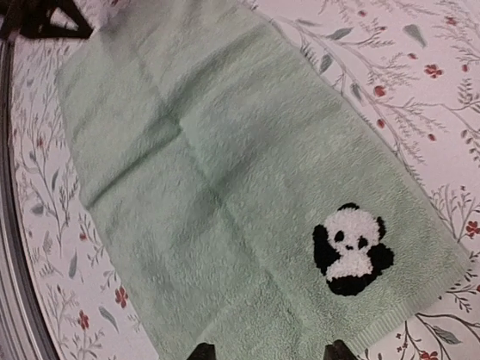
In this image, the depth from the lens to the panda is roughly 204 millimeters.
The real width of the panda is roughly 58 millimeters.
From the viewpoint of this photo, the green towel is 237 millimeters away.
